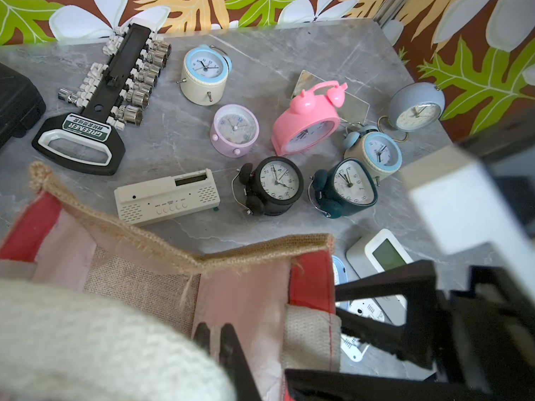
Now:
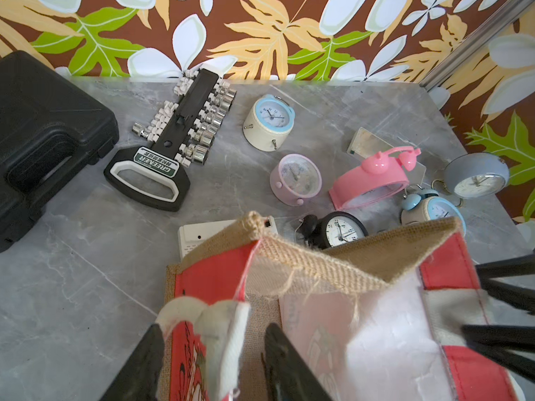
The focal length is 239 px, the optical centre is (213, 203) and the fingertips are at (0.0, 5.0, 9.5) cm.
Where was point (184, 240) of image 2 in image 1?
[119, 201]
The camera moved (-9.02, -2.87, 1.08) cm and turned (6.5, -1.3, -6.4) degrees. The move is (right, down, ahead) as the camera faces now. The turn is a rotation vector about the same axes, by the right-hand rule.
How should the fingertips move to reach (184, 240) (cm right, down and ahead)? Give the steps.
In image 1: (119, 201)
Lens distortion: small
Corrected for the turn = (119, 201) rotated by (-6.5, 1.3, 6.4) degrees = (124, 218)
Disparity in x = 124 - 184 = -60 px
Pixels from centre = 124 - 213 = -89 px
Depth = (focal length * move right - pixels from centre * move ahead) / disparity = (239 * (-9.02) - (-89) * 1.08) / (-60) = (-2155.78 - (-96.12)) / (-60) = -2059.66 / (-60) = 34.3 cm
Right of the camera ~ -4.1 cm
Down from the camera ~ 5.0 cm
Offset = (right, down, depth) - fingertips = (-4.1, 5.0, 34.3) - (0.0, 5.0, 9.5) = (-4.1, 0.0, 24.8) cm
Between the fingers? no
